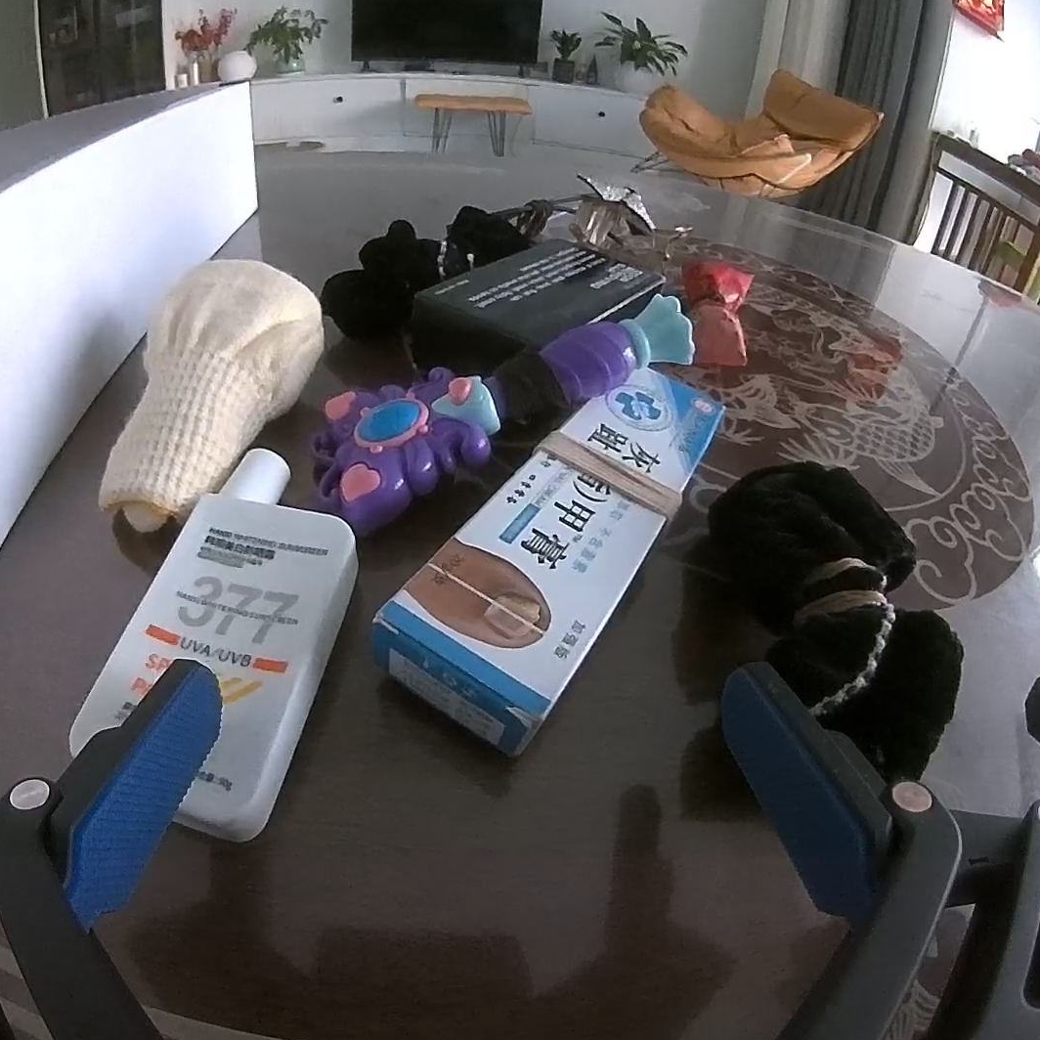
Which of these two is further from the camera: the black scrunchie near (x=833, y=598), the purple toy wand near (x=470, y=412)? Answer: purple toy wand
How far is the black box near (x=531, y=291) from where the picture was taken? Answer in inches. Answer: 10.0
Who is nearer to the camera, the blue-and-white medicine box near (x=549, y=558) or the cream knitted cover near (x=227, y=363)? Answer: blue-and-white medicine box
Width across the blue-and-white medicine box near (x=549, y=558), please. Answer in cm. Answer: 4.5
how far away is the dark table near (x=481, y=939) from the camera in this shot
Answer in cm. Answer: 11.0
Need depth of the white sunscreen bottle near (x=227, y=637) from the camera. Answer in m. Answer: 0.144
